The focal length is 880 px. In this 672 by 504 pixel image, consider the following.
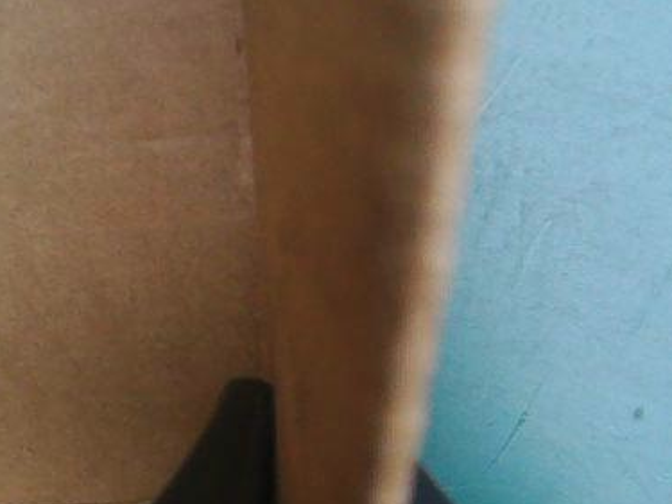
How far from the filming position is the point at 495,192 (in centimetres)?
29.5

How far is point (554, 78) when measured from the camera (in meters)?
0.29

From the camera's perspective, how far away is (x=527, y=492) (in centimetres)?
29.6

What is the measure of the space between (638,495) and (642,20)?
6.06 inches

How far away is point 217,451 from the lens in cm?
9.8

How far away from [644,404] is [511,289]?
0.06m

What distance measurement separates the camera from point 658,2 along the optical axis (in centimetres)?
29.3

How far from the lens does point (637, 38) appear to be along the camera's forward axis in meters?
0.29

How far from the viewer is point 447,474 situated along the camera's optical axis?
11.68 inches

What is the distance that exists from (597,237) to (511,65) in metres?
0.06

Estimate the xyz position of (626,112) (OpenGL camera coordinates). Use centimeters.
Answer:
(9.5, 4.6, -29.4)

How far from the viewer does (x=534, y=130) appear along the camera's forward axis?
0.967ft

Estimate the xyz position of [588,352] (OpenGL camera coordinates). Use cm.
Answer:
(8.2, -3.2, -29.5)

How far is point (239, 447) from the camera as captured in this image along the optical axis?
0.10 metres

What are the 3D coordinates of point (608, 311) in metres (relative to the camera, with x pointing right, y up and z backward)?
(0.088, -0.019, -0.295)
